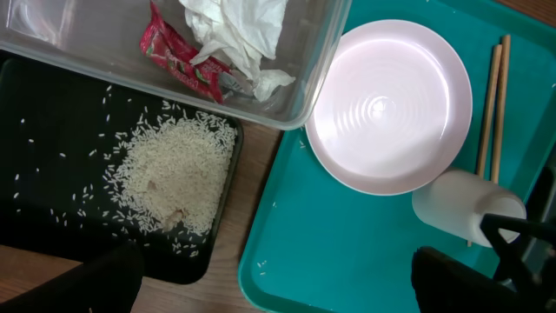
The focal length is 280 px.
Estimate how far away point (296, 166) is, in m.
0.322
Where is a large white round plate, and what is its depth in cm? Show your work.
Position in the image: (388, 122)
Opposite edges: (362, 191), (427, 28)
Size in the image = sqrt((427 - 362)^2 + (191 - 28)^2) = 175 px
Actual size: about 18.9 cm
Depth = focal length * actual size / size in the image = 280 * 18.9 / 175 = 30.2 cm
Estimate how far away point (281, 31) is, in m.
0.291
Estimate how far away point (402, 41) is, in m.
0.308
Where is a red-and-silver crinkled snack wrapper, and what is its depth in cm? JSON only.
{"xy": [165, 47], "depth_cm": 24.8}
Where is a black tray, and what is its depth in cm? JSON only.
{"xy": [53, 96], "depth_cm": 29.3}
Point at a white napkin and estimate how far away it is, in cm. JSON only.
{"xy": [236, 25], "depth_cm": 24.8}
